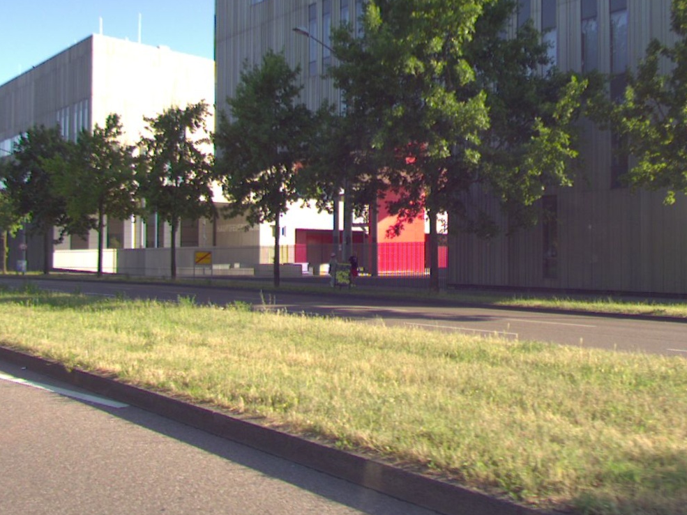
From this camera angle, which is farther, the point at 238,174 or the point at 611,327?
the point at 238,174

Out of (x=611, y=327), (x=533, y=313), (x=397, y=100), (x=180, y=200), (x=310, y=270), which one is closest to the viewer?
(x=611, y=327)

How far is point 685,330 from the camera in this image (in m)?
14.7

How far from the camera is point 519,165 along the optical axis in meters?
21.2

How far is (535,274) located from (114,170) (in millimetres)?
28613

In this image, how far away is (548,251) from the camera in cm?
2925

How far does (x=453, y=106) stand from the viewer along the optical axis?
20.6m

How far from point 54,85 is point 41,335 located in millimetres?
70185

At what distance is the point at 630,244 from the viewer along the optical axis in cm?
2593

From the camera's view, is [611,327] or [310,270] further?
[310,270]

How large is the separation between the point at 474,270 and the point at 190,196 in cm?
1644

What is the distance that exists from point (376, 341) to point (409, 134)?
568 inches

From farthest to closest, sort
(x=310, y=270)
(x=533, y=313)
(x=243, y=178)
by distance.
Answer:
(x=310, y=270) → (x=243, y=178) → (x=533, y=313)

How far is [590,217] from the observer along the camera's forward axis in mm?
27221

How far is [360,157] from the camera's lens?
83.8ft

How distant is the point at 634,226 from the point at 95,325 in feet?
66.6

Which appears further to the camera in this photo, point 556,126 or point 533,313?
point 556,126

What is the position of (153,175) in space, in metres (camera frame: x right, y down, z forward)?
(-10.20, -4.36, 39.16)

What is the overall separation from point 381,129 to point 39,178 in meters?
35.7

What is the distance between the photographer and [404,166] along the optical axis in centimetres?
2288

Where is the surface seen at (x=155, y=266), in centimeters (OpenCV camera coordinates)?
(-1445, 67, 5639)

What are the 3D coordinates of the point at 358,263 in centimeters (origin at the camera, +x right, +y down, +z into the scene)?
(89, 28, 3808)

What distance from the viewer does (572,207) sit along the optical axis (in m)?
27.8
